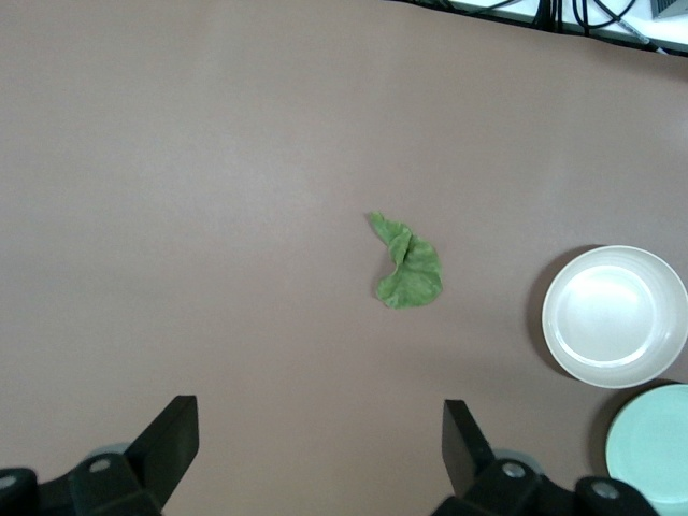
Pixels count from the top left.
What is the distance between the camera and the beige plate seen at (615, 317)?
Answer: approx. 23.0 in
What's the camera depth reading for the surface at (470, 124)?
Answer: approx. 23.1 in
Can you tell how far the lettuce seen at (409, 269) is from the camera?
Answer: approx. 23.4 in
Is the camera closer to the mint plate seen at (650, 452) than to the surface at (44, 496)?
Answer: no
